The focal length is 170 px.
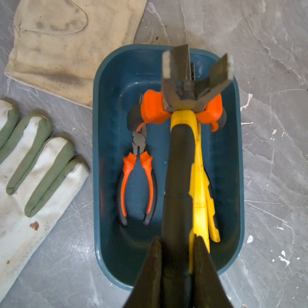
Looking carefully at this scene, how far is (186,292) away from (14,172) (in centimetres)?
24.6

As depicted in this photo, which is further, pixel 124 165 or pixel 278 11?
pixel 278 11

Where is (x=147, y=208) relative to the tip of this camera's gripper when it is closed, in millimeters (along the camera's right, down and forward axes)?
(-18, 21, 144)

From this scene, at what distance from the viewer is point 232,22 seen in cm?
26.3

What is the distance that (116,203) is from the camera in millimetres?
229

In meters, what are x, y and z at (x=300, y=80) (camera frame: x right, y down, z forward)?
(0.260, -0.121, 0.271)

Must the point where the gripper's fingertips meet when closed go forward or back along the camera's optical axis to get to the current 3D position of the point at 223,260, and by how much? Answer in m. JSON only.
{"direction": "forward", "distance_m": 0.096}

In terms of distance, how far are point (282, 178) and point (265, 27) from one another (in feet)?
0.798

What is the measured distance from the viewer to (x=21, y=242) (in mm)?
234

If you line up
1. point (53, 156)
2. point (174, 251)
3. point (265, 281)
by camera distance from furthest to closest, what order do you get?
point (265, 281), point (53, 156), point (174, 251)

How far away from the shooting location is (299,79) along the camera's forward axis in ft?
0.889

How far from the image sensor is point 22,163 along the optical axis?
23.1 cm

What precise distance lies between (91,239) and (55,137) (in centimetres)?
13.6

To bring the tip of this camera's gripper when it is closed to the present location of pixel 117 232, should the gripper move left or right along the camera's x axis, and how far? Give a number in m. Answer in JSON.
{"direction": "left", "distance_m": 0.058}

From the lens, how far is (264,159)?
264 mm

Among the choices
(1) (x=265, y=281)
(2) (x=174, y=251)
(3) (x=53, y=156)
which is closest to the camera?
(2) (x=174, y=251)

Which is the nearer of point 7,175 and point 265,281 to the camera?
point 7,175

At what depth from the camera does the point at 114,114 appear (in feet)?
0.770

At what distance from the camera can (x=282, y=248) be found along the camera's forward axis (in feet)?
0.865

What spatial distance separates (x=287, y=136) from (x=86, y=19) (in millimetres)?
349

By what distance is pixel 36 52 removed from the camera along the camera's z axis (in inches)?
9.35

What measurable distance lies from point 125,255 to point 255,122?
263mm

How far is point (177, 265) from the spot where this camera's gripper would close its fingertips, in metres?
0.028

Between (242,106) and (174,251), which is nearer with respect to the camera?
(174,251)

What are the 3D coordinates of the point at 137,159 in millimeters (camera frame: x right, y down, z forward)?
(-21, 7, 244)

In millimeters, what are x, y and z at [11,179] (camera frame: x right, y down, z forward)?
(-169, 28, 230)

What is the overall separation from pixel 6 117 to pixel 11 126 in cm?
1.1
